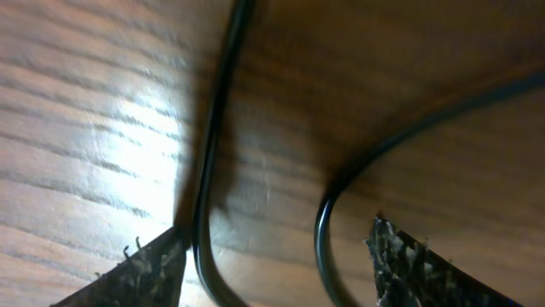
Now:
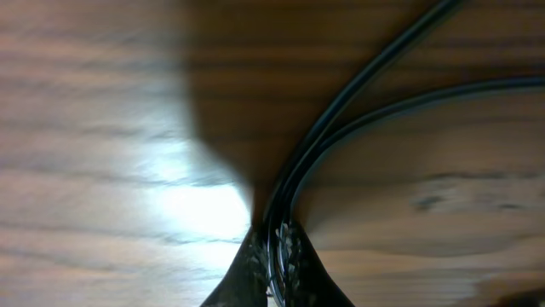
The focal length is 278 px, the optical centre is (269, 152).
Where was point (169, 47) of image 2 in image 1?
[297, 159]
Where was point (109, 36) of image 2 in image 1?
[257, 139]
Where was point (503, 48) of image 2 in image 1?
[518, 224]
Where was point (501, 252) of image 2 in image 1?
out of view
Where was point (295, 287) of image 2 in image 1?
on the gripper
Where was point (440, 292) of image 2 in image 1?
out of view
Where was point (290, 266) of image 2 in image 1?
on the gripper
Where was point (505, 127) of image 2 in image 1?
[499, 271]
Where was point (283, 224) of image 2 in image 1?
on the gripper
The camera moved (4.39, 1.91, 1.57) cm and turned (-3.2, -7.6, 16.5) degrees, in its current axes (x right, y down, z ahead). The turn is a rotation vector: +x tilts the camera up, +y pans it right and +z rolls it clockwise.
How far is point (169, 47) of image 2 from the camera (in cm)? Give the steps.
Same point in image 1: (297, 159)
Lens distortion: small
Corrected for the turn = (297, 159) rotated by (3.2, 7.6, -16.5) degrees = (333, 130)
Shift in x = 333 - 169 = 164 px
Pixels from centre = 333 - 269 = 64 px
Depth = (focal length × move right - pixels from centre × move ahead) / shift = (278 × 4.39 - 64 × 1.57) / 164 = (1220.42 - 100.48) / 164 = 1119.94 / 164 = 6.8 cm
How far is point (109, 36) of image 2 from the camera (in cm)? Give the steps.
Same point in image 1: (257, 139)
Lens distortion: small
Corrected for the turn = (257, 139) rotated by (3.2, 7.6, -16.5) degrees = (288, 122)
Shift in x = 288 - 109 = 179 px
Pixels from centre = 288 - 269 = 19 px
Depth = (focal length × move right - pixels from centre × move ahead) / shift = (278 × 4.39 - 19 × 1.57) / 179 = (1220.42 - 29.83) / 179 = 1190.59 / 179 = 6.7 cm
